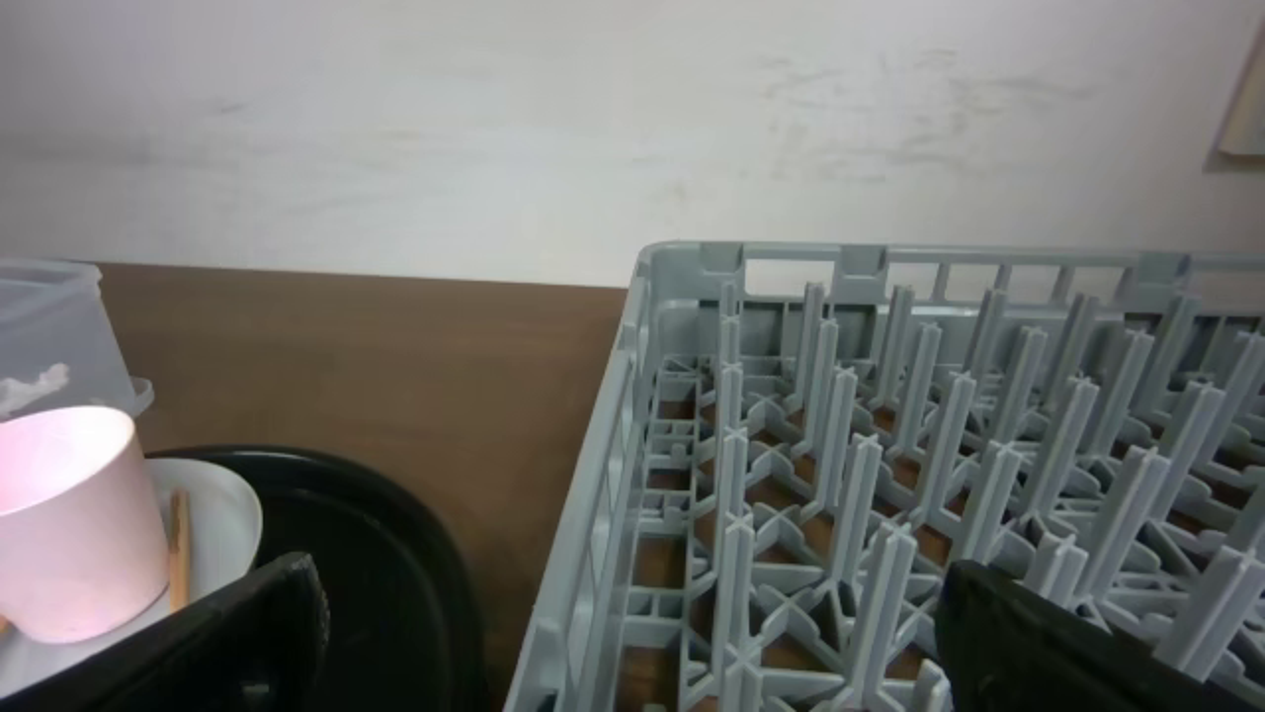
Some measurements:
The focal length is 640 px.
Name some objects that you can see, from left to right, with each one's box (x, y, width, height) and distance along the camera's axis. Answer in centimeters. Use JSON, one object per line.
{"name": "pink cup", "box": [0, 405, 168, 238], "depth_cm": 25.4}
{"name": "white plate", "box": [0, 459, 263, 239], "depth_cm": 33.7}
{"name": "clear plastic container", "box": [0, 259, 152, 160], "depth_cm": 39.8}
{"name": "black round tray", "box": [148, 445, 340, 265], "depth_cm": 29.2}
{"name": "wooden chopstick", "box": [168, 489, 22, 124], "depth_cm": 31.0}
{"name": "gray plastic dish rack", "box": [506, 243, 759, 469], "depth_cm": 38.0}

